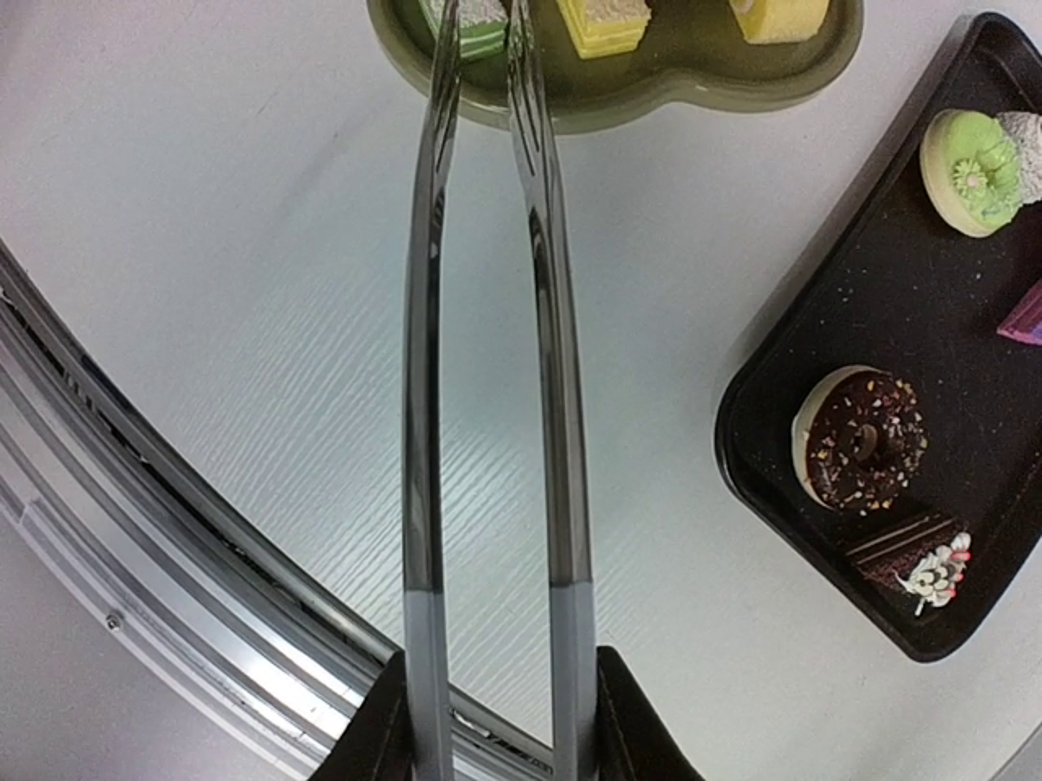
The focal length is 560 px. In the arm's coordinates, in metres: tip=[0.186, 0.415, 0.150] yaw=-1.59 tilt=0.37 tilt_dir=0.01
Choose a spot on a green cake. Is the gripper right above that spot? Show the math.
Green cake: at (482, 39)
Spot straight below the gripper: (509, 476)
Offset right in the picture ≈ -0.009 m
Offset up in the picture ≈ 0.196 m
Picture right, in the arm's axes = (cos(yaw), sin(yaw)) = (cos(-1.59), sin(-1.59)) = (-0.019, -1.000)
Picture up, in the arm's axes = (-sin(yaw), cos(yaw)) = (1.000, -0.019)
Move = offset right * picture right + offset up * picture up = -0.009 * (-0.019, -1.000) + 0.196 * (1.000, -0.019) = (0.196, 0.005) m
Target = tip + move = (0.186, 0.415) + (0.196, 0.005) = (0.382, 0.420) m
Length of the move = sqrt(0.196^2 + 0.005^2) = 0.196 m
Lined up (within 0.02 m)? 0.196 >= 0.02, so no
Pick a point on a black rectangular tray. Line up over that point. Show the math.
Black rectangular tray: at (909, 300)
Spot straight below the gripper: (509, 476)
Offset right in the picture ≈ 0.206 m
Offset up in the picture ≈ 0.081 m
Picture right, in the arm's axes = (cos(yaw), sin(yaw)) = (cos(-1.59), sin(-1.59)) = (-0.019, -1.000)
Picture up, in the arm's axes = (-sin(yaw), cos(yaw)) = (1.000, -0.019)
Move = offset right * picture right + offset up * picture up = 0.206 * (-0.019, -1.000) + 0.081 * (1.000, -0.019) = (0.077, -0.208) m
Target = tip + move = (0.186, 0.415) + (0.077, -0.208) = (0.263, 0.207) m
Length of the move = sqrt(0.077^2 + (-0.208)^2) = 0.222 m
Lined up already (within 0.02 m)? 0.222 >= 0.02, so no
